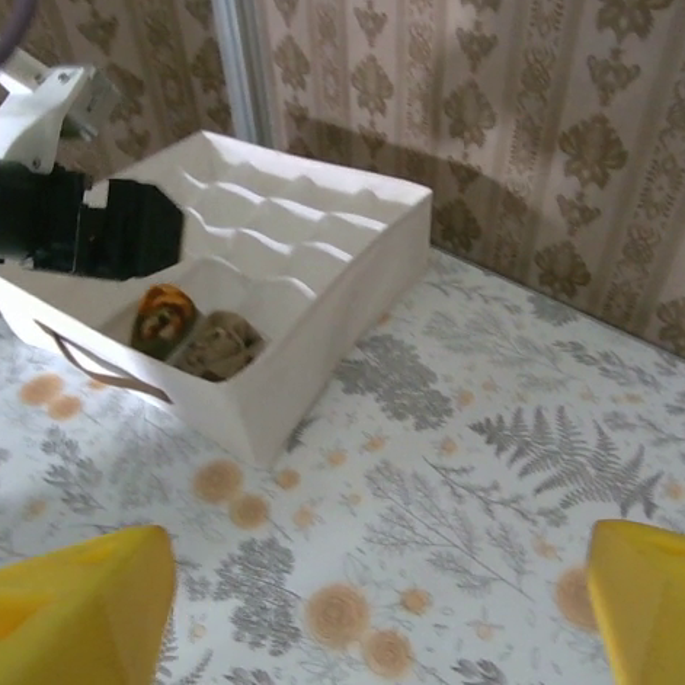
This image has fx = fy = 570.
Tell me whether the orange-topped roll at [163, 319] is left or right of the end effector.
Left.
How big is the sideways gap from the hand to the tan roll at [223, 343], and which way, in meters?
0.118 meters left.
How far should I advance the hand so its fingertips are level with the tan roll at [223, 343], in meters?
0.332 meters.
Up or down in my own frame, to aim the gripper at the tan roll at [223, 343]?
Down.
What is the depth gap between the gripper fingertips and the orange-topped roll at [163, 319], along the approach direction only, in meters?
0.355 meters.
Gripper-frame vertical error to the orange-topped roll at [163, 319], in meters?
0.111 meters down.
